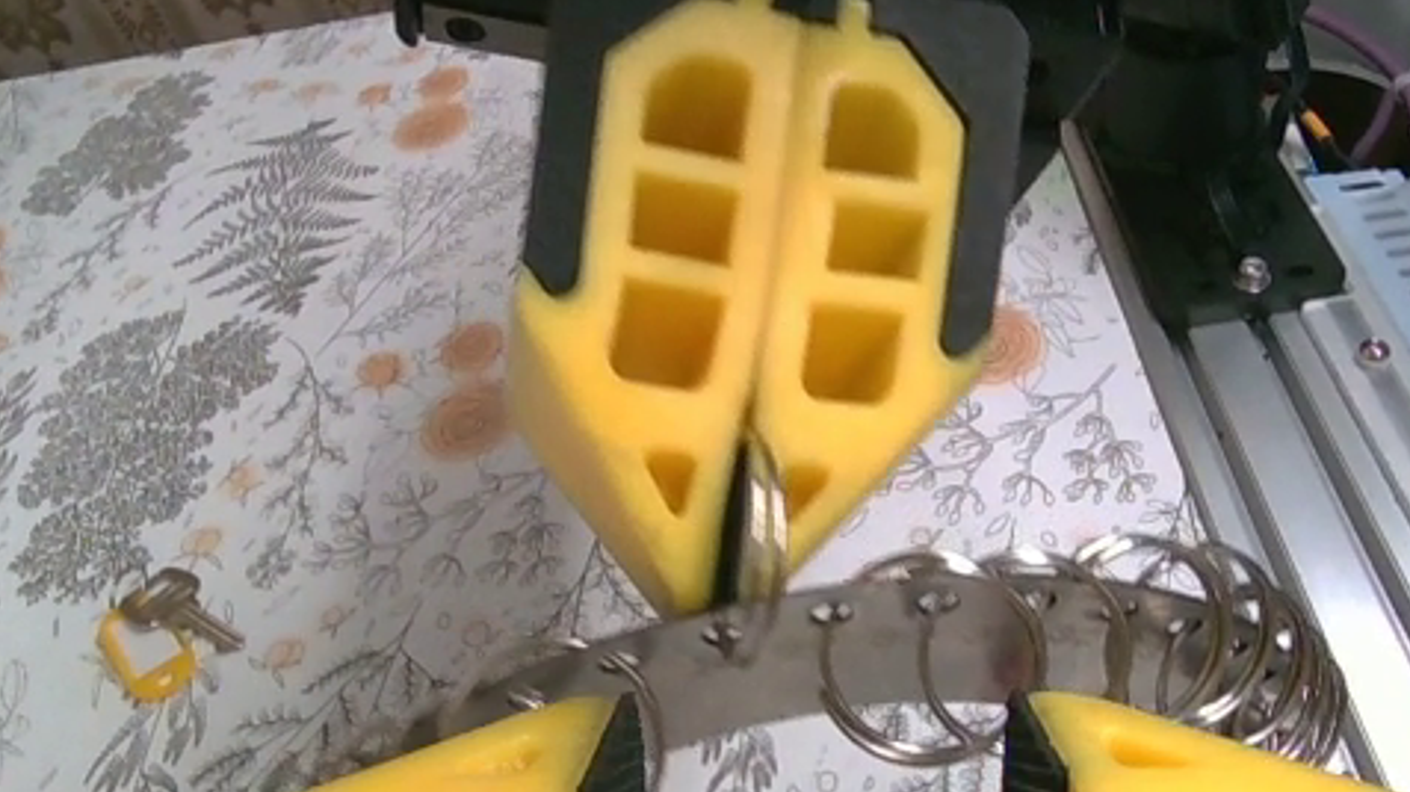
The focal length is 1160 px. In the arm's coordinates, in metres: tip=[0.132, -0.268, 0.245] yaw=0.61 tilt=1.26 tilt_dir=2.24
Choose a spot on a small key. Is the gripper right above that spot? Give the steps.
Small key: at (172, 598)
Where the gripper would land: below the picture
Gap right in the picture ≈ -0.270 m
Gap up in the picture ≈ 0.183 m
Picture right, in the arm's axes = (cos(yaw), sin(yaw)) = (cos(0.61), sin(0.61)) = (0.820, 0.573)
Picture up, in the arm's axes = (-sin(yaw), cos(yaw)) = (-0.573, 0.820)
Move = gap right · picture right + gap up · picture up = -0.270 · (0.820, 0.573) + 0.183 · (-0.573, 0.820) = (-0.326, -0.005) m
Target = tip + move = (0.132, -0.268) + (-0.326, -0.005) = (-0.194, -0.273) m
Distance to move = √((-0.326)² + (-0.005)²) = 0.326 m
Lined up (within 0.02 m)? 0.326 ≥ 0.02, so no
